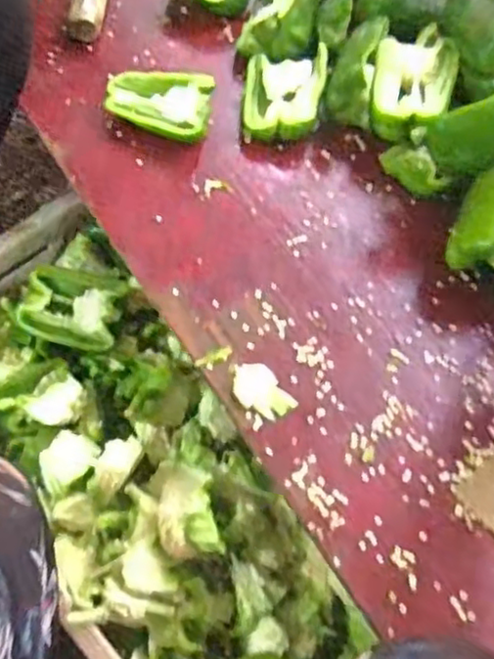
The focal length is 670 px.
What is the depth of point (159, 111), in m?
0.590
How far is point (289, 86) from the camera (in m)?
0.599
